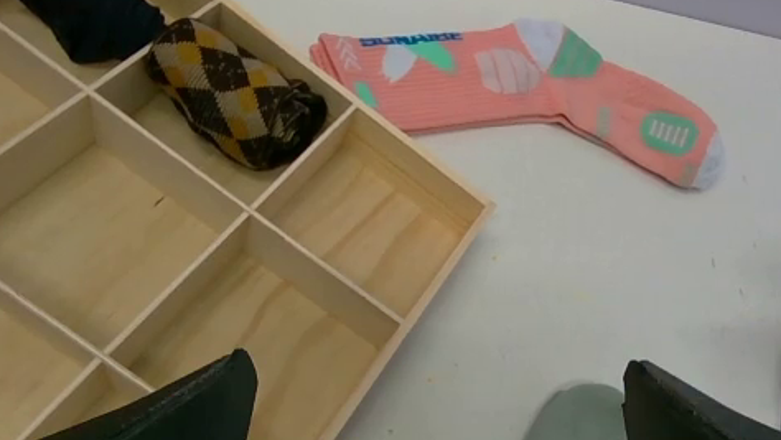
Operator: Would a small move of the gripper to the camera's right take it farther from the dark sock seen at (x=96, y=18)?
Robot: Yes.
Operator: In a horizontally flipped, selfie-style version of this photo, is the dark sock seen at (x=96, y=18) on the right or left?
Robot: Right.
